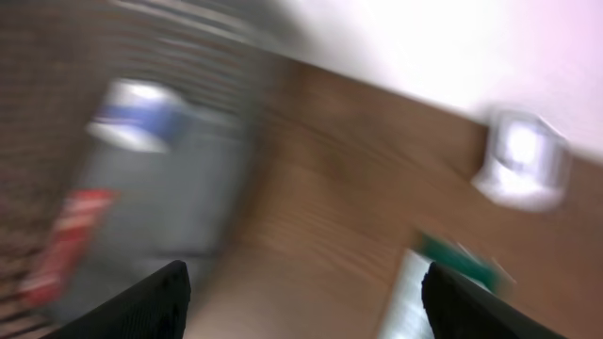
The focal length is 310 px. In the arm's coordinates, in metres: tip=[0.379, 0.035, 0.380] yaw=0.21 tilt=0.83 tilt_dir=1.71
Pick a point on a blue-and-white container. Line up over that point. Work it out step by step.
Blue-and-white container: at (138, 119)
Spot straight below the gripper: (282, 287)
Offset right in the picture ~ -0.214 m
Offset up in the picture ~ 0.220 m
Picture right, in the arm's axes = (cos(yaw), sin(yaw)) = (cos(0.21), sin(0.21)) = (0.978, 0.208)
Picture up, in the arm's axes = (-sin(yaw), cos(yaw)) = (-0.208, 0.978)
Move = offset right * picture right + offset up * picture up = -0.214 * (0.978, 0.208) + 0.220 * (-0.208, 0.978) = (-0.255, 0.171) m
Target = tip + move = (0.379, 0.035) + (-0.255, 0.171) = (0.124, 0.206) m
Length of the move = sqrt((-0.255)**2 + 0.171**2) = 0.307 m
Lined up to begin with (within 0.02 m)? 0.307 >= 0.02, so no
